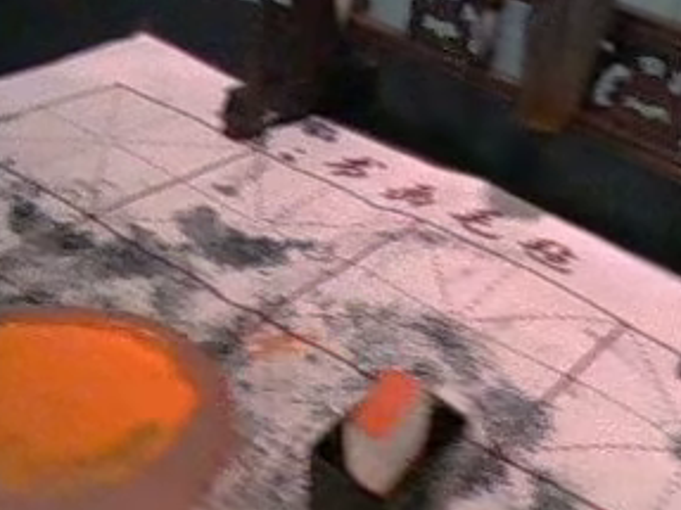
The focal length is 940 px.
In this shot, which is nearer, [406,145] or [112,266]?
[112,266]

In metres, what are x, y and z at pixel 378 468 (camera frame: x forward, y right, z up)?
(0.212, 0.009, -0.049)

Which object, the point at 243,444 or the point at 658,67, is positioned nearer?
the point at 243,444

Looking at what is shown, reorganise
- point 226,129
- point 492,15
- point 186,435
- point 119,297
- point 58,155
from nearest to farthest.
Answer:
point 186,435 → point 119,297 → point 492,15 → point 58,155 → point 226,129

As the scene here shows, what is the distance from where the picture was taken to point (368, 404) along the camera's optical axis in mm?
203

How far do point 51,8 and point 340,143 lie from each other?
0.235 metres

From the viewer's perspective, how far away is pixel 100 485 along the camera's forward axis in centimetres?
25.3

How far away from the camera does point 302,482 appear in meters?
0.278

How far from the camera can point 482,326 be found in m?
0.350

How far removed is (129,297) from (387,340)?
97mm

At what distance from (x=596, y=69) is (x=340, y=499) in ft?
0.722

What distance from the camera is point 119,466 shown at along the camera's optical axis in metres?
0.259

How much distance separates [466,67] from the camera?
413mm

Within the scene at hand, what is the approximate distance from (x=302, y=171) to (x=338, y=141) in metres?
0.039

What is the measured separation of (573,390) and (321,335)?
0.299ft

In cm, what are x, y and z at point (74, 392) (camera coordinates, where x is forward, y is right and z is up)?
(28.1, -7.9, -4.1)

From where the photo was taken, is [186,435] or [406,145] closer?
[186,435]

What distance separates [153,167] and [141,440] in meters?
0.193

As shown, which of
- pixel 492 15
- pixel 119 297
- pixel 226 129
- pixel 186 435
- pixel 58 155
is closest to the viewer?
pixel 186 435

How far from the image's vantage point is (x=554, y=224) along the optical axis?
419 mm

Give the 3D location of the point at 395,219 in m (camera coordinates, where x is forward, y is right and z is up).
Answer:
(0.409, 0.024, 0.015)

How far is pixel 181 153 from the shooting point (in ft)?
1.475

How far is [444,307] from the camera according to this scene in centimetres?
35.7
